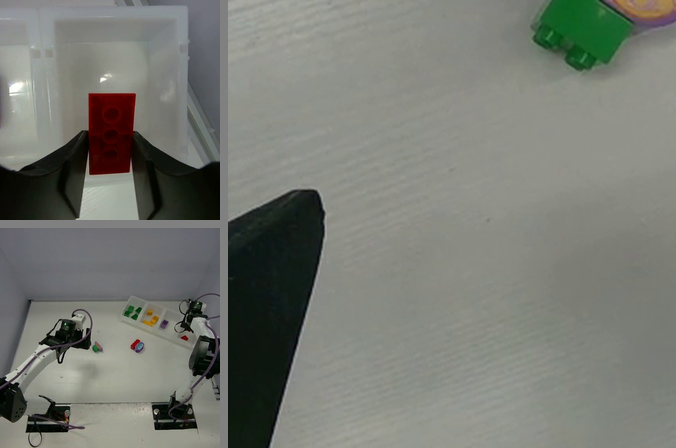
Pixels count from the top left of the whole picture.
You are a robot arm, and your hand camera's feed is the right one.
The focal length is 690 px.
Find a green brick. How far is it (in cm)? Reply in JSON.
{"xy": [580, 25], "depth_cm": 26.0}
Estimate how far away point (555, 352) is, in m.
0.299
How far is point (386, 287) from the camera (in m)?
0.288
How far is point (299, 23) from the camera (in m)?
0.277
